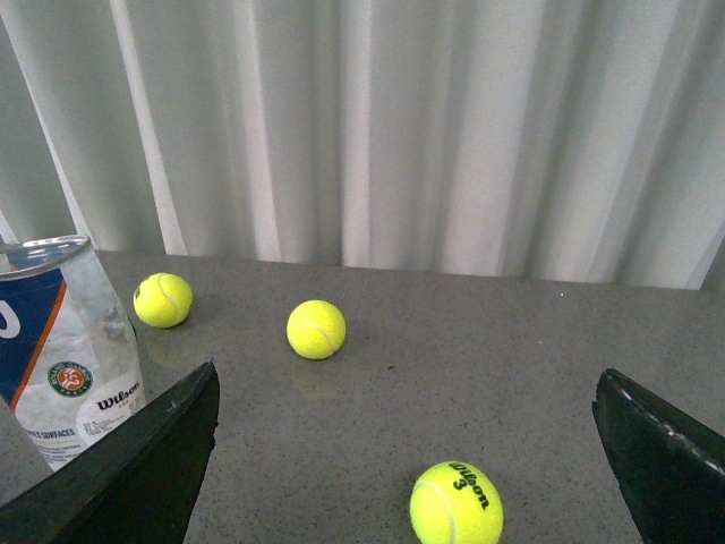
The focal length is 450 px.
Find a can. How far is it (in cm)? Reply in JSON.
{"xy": [65, 347], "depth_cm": 28.8}
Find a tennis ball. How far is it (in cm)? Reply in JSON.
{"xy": [457, 503], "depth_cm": 30.0}
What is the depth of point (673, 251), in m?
0.676
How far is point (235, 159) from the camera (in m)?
0.676
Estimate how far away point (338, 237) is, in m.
0.722
